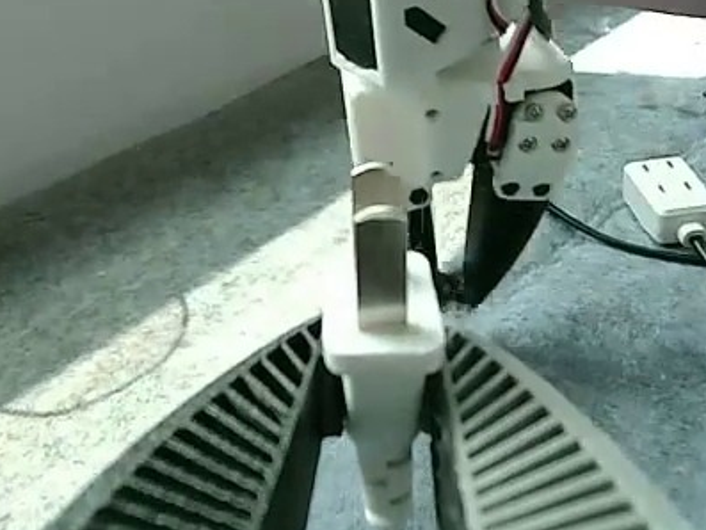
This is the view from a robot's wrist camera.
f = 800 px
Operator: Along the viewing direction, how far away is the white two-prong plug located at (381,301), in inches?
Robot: 4.3in
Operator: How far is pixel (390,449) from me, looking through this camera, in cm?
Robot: 12.2cm
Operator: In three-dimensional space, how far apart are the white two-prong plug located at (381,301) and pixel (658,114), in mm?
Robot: 414mm
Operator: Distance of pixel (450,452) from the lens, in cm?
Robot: 9.6cm
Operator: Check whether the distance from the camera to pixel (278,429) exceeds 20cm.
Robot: nope
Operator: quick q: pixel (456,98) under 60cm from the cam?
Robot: yep
